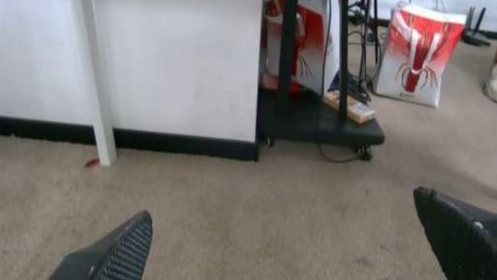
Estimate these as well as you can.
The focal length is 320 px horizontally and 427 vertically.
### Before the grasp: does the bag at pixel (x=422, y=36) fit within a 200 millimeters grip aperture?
No

